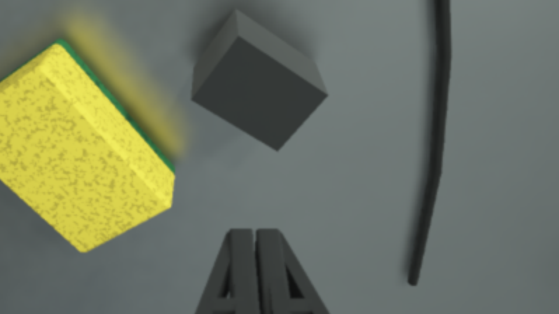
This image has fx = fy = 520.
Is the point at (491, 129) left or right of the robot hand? right
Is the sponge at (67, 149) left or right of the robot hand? left
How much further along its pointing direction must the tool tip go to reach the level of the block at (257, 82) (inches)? 3.9 in
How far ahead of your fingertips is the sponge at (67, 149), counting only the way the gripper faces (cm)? 9.9 cm
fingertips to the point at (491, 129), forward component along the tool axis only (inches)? 5.3 in
